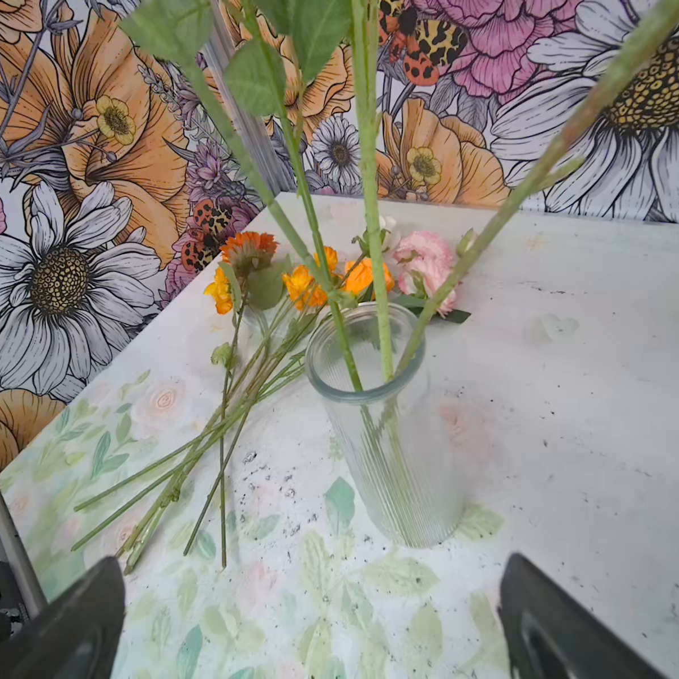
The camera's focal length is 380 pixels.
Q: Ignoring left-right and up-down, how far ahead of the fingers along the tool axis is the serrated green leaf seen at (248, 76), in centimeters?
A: about 20.1 cm
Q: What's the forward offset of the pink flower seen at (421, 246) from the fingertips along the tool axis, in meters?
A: about 0.418 m
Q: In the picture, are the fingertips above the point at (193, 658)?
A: yes
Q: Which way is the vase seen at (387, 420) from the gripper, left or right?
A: right
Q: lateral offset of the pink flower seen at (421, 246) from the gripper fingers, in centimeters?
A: 14.3 cm right
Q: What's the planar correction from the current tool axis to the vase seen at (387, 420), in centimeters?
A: 4.4 cm right and 3.4 cm down
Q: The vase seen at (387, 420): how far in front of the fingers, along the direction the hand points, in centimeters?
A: about 10.9 cm
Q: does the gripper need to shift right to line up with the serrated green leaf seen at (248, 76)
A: no
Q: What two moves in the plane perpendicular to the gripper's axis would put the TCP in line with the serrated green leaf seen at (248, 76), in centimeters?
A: 3.3 cm left and 12.5 cm up
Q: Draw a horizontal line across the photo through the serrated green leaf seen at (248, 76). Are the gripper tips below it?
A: yes
